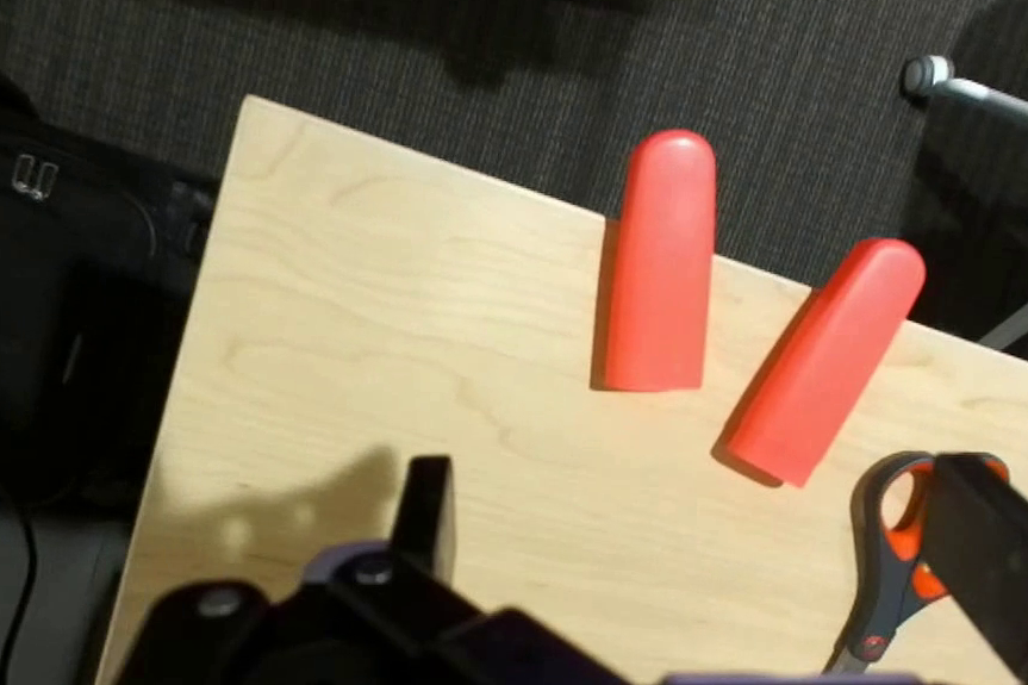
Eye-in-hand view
Ignore everything else; how wide is the orange block located at 662,268, in m?

0.05 meters

How far away from the viewer does the pale wooden desk located at 478,329 sit, in m?

0.37 meters

From the image, estimate how long the orange block located at 662,268 really is. (Unit: m)

0.11 meters

